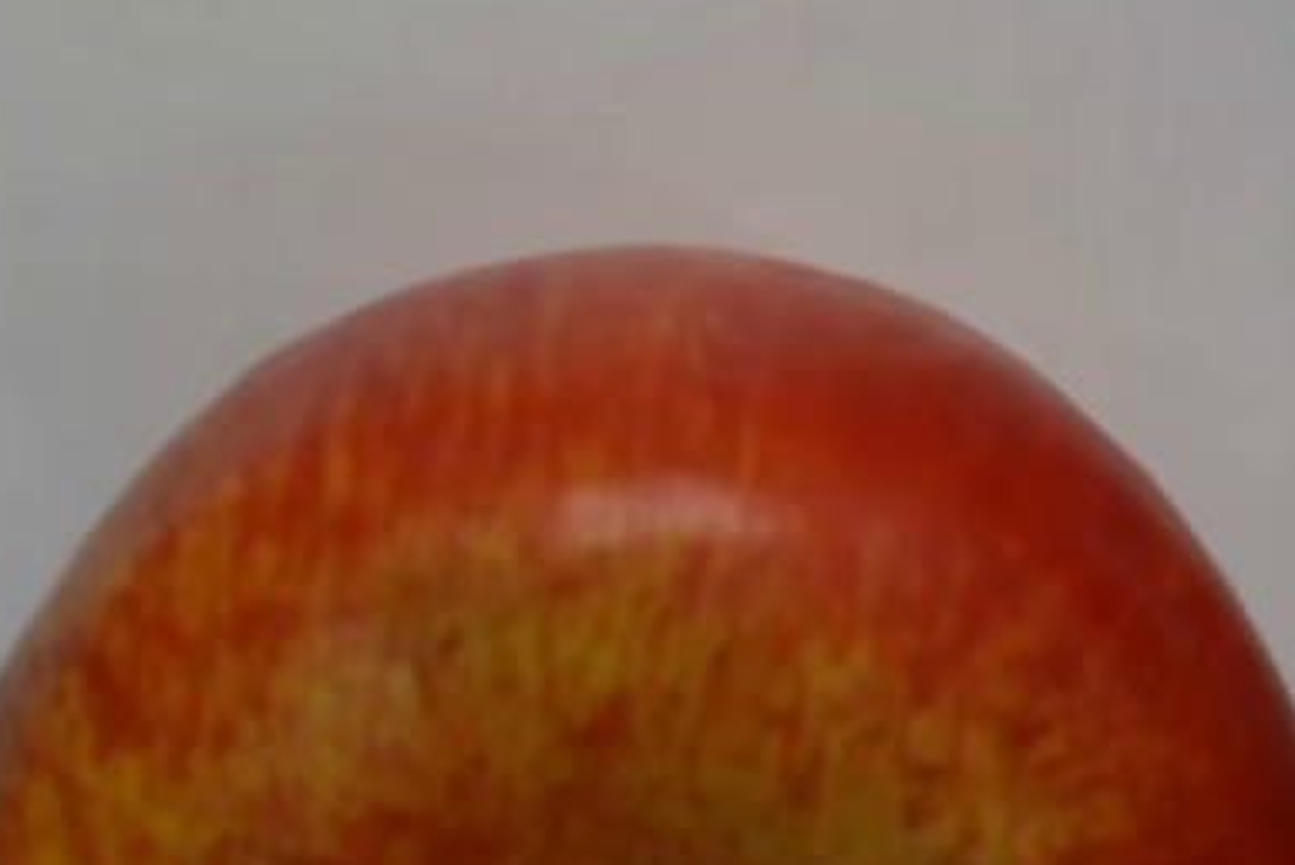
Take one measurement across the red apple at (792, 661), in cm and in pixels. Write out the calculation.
Real span ≈ 6.3 cm
Edges: (21, 661), (1259, 661)
Apparent span = 1259 − 21 = 1238 px
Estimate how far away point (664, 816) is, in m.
0.094
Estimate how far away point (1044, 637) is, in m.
0.096
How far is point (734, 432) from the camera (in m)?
0.097
